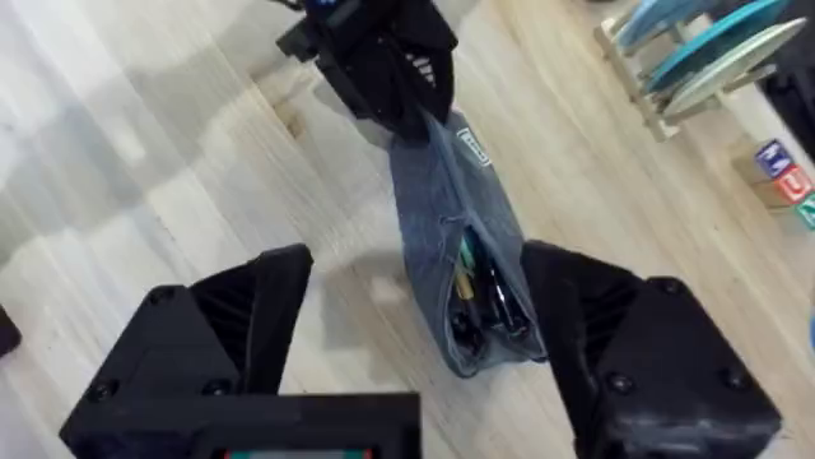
Along its longest axis, the pencil pouch at (442, 236) measures 20.8 centimetres.
A gripper closing on the pencil pouch at (442, 236) needs an opening of about 10.0 centimetres.
The range from the camera to the pencil pouch at (442, 236) is 35.8 centimetres.
